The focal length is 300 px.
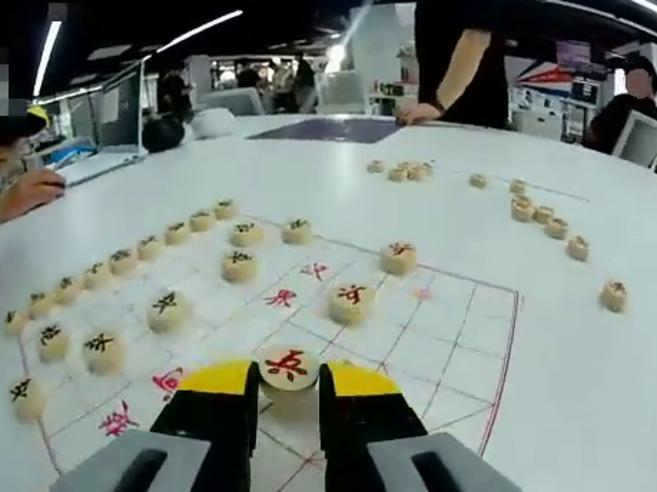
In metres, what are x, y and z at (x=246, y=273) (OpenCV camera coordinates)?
(-0.057, 0.020, 0.206)

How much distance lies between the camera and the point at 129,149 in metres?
0.648

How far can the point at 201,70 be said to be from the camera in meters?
4.281

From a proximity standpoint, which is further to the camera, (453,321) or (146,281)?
(146,281)

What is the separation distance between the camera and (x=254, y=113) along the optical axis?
148.1 centimetres

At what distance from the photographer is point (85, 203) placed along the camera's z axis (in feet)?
1.234

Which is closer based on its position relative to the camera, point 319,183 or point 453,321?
point 453,321

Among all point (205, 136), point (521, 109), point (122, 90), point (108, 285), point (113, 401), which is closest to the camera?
point (113, 401)

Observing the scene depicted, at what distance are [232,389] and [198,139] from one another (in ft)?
2.977

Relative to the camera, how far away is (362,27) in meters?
3.874

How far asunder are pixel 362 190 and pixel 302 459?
300mm

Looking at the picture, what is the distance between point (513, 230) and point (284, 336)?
0.759 ft

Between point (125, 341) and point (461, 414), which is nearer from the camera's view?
point (461, 414)

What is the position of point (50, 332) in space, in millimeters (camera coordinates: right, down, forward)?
(-172, 62, 125)

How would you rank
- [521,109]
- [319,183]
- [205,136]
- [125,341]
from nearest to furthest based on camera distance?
[125,341], [319,183], [205,136], [521,109]

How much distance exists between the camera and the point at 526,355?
13.3 centimetres

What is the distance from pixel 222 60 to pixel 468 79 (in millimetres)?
5101

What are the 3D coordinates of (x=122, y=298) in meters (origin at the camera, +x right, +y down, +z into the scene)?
(-0.148, 0.042, 0.182)

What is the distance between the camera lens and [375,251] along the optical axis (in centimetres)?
23.6

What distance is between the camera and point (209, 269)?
21.8cm

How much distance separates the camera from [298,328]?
166mm

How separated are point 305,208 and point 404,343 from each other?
0.197 metres

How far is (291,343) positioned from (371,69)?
4.804m
